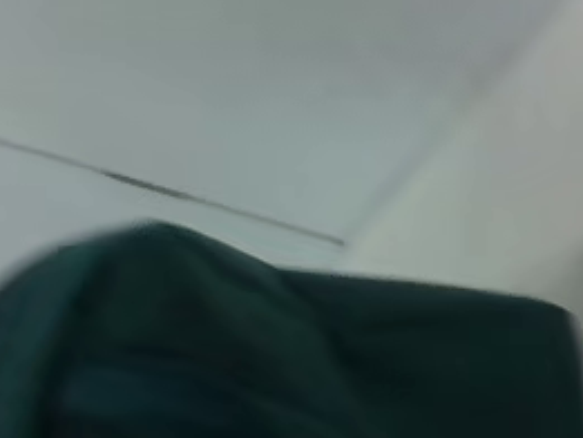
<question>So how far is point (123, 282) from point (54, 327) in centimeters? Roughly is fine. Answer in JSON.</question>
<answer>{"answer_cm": 2}</answer>
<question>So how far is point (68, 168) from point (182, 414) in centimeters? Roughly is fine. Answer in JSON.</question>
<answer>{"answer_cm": 48}</answer>
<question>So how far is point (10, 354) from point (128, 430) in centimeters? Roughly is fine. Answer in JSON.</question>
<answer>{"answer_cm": 4}</answer>
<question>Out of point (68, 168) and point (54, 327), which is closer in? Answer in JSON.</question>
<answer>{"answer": "point (54, 327)"}</answer>
